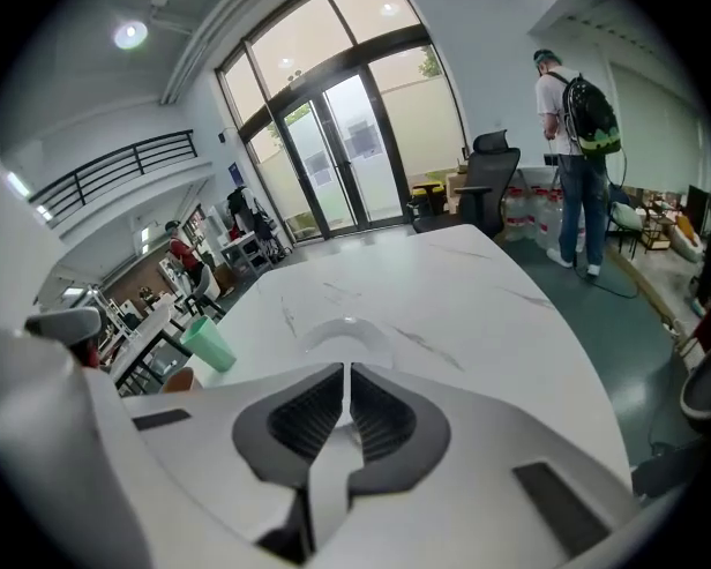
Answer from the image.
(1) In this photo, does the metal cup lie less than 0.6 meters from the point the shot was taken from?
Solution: metal cup not visible
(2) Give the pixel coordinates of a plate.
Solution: <346, 334>
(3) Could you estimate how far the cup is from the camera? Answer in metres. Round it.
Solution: 0.2
